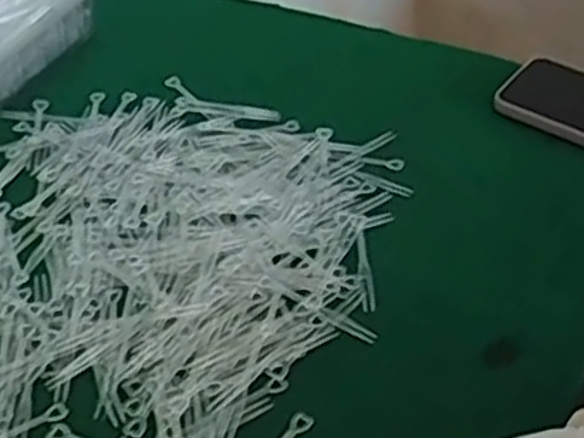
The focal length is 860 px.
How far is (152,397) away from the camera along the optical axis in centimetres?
50.8

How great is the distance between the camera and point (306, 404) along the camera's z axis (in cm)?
49.6

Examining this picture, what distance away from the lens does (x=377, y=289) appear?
21.65 inches

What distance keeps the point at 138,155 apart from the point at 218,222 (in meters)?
0.10

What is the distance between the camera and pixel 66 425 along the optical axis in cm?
50.4

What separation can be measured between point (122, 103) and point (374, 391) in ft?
1.14

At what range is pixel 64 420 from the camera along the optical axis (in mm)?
507

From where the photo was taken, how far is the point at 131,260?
58.7cm

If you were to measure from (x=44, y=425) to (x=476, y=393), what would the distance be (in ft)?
0.81

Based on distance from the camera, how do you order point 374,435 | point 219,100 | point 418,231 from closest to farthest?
point 374,435 → point 418,231 → point 219,100

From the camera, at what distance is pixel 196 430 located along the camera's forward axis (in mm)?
489

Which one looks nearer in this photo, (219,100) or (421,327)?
(421,327)

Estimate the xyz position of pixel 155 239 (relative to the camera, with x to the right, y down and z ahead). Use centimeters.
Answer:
(-9.1, 1.4, 59.7)

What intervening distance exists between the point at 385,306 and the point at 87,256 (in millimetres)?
204

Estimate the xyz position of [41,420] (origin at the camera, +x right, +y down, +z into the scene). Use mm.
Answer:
(-141, 115, 507)

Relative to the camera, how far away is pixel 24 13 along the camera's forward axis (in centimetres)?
71.2

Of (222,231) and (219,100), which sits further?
(219,100)

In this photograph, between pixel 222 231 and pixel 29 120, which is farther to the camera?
pixel 29 120

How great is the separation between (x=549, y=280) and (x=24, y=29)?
1.468ft

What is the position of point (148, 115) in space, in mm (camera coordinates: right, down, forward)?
(-112, -81, 707)

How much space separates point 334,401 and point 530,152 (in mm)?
264

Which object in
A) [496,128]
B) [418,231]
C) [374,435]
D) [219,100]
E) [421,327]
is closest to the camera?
[374,435]

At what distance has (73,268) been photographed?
0.59 meters
